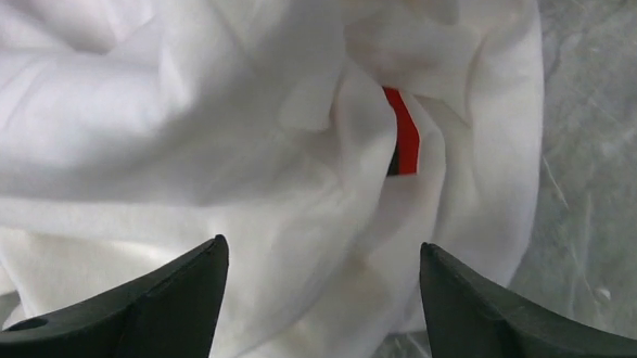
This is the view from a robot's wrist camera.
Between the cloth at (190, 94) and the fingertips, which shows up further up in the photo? the cloth at (190, 94)
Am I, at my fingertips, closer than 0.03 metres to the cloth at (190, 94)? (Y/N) N
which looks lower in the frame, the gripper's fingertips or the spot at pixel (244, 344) the spot at pixel (244, 344)
